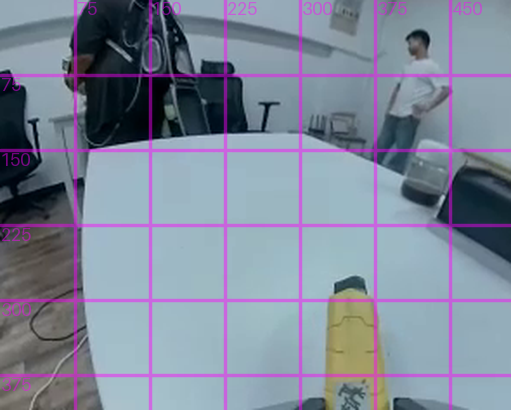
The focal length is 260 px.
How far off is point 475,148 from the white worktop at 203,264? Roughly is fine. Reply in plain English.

Straight line: 10 feet.

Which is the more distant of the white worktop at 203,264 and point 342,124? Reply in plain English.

Point 342,124, by depth.

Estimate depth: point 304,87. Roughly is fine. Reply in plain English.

It's 11 feet away.

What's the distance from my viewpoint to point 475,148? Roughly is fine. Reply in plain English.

About 7 feet from the camera.

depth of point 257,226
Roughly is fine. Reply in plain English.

1 foot.

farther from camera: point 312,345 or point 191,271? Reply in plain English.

Point 191,271 is further away.

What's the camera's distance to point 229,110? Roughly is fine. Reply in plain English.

Around 9 feet.

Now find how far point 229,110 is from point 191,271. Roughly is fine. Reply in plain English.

Straight line: 9 feet.

